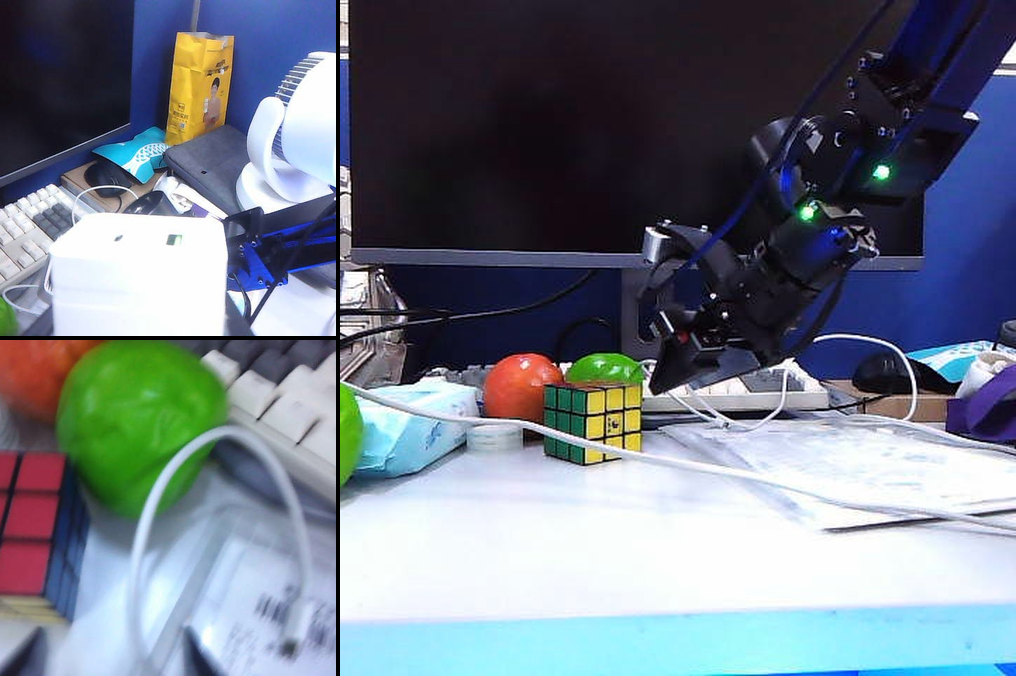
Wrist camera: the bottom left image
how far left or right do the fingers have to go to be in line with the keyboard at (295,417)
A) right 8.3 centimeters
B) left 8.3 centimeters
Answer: A
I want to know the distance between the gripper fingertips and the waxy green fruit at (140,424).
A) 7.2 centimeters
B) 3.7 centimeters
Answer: A
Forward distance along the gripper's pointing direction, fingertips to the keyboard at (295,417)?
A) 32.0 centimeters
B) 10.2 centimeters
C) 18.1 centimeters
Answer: B
